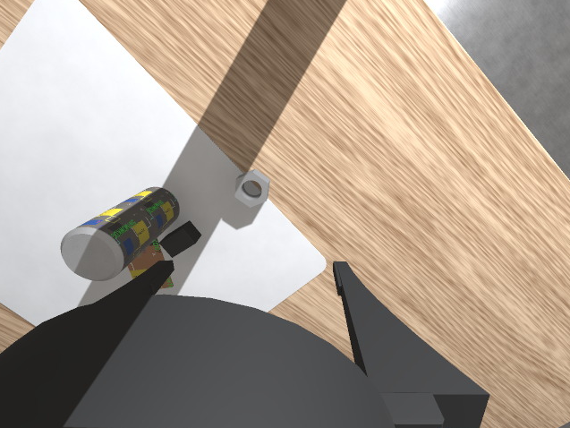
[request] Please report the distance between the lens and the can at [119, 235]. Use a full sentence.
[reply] The z-distance from the camera to the can at [119, 235] is 25.9 cm.
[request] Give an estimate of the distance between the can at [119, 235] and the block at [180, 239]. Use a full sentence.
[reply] The 3D distance between the can at [119, 235] and the block at [180, 239] comes to 10.7 cm.
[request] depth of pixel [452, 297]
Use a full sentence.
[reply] The distance between the lens and pixel [452, 297] is 41.2 cm.
